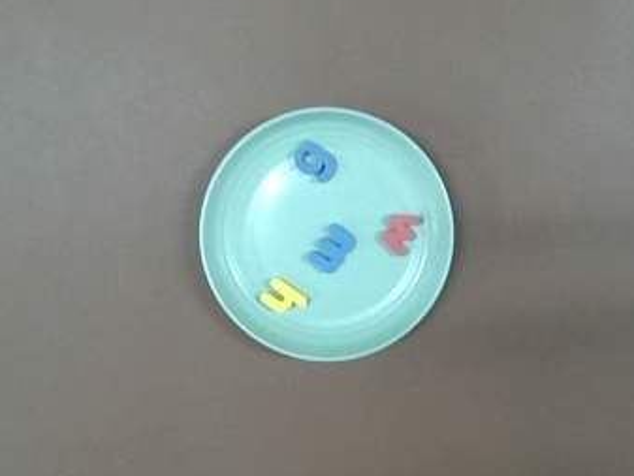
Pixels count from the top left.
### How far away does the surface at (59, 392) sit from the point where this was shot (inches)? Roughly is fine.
24 inches

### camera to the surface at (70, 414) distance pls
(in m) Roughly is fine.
0.62 meters

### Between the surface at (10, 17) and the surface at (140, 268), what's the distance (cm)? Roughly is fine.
22 centimeters

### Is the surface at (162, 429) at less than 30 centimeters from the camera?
No

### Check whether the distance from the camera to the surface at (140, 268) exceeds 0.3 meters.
Yes

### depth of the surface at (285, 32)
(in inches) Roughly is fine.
23 inches

